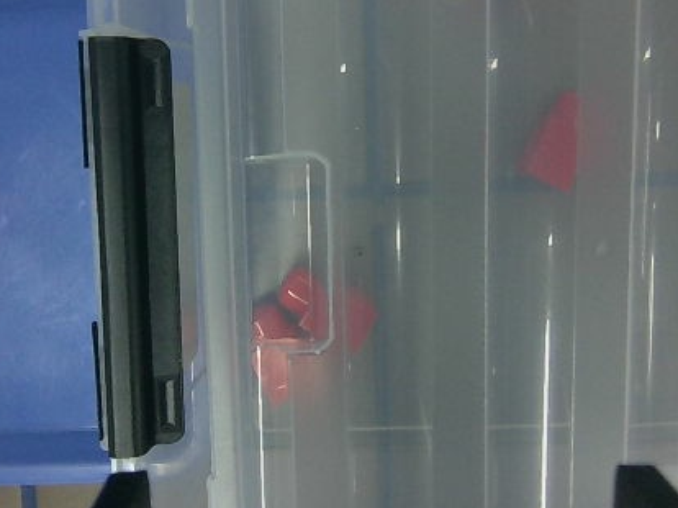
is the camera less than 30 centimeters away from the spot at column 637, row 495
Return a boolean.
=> True
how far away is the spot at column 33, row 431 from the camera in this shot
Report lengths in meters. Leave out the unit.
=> 0.509
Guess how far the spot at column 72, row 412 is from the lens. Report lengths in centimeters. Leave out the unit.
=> 50.8
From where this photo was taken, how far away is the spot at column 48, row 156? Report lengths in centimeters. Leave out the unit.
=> 47.6
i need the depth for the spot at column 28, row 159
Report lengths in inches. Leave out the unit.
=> 18.8
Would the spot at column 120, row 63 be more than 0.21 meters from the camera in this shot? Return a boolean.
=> True
